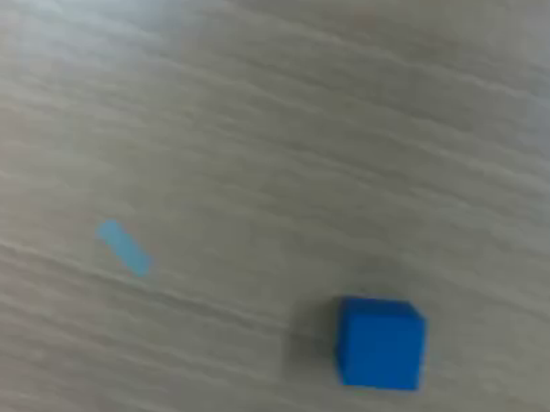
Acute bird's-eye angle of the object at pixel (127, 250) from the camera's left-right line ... 47°
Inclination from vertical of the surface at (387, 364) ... 89°
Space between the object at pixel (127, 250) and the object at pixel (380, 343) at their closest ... 2.7 inches
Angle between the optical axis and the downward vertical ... 8°
